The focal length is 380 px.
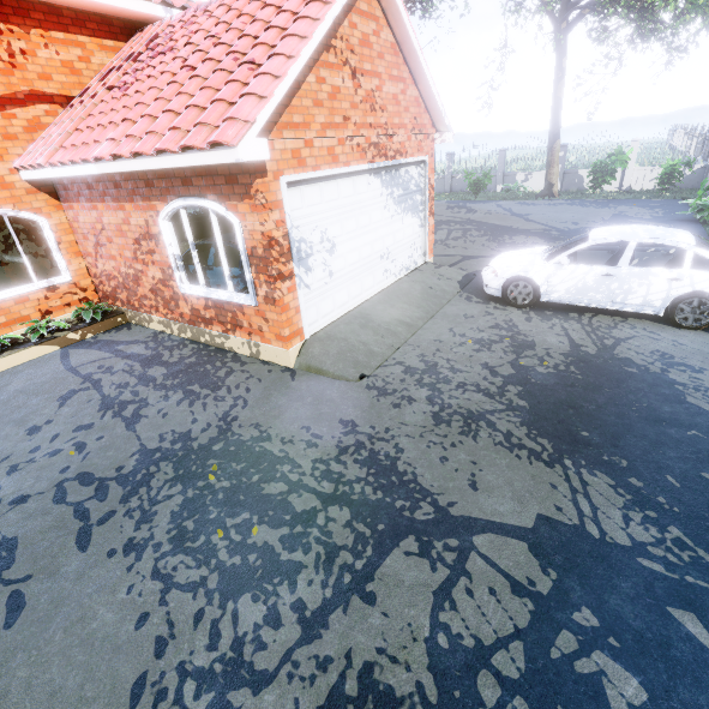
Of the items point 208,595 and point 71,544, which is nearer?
point 208,595

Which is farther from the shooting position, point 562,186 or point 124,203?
point 562,186

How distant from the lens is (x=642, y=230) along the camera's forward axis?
670 cm

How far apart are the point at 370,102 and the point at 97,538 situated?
746 centimetres

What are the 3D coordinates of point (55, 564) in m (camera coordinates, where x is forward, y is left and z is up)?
(3.60, 2.72, -1.91)

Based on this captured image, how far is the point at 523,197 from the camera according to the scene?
2120 centimetres

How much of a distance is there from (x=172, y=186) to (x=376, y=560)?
6.01 m

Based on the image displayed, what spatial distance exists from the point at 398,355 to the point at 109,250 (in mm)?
6407

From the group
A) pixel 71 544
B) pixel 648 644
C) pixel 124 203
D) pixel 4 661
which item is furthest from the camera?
pixel 124 203

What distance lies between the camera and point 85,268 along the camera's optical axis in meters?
8.89

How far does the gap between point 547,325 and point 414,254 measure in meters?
3.97

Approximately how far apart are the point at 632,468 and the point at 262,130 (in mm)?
5863

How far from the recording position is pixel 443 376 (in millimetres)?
5801

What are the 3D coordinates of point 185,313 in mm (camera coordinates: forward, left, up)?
(7478, 3272, 802)

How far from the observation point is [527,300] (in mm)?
7649

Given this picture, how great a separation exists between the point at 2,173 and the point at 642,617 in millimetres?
11312

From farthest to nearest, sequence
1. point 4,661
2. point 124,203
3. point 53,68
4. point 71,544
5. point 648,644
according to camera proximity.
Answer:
point 53,68 > point 124,203 > point 71,544 > point 4,661 > point 648,644

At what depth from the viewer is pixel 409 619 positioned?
9.56ft

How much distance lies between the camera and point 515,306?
25.7ft

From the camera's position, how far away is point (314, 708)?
2.52 meters

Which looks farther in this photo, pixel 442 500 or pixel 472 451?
pixel 472 451

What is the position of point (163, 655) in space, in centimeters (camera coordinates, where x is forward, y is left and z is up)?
(287, 138, -217)

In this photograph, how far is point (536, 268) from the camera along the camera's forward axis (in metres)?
7.30
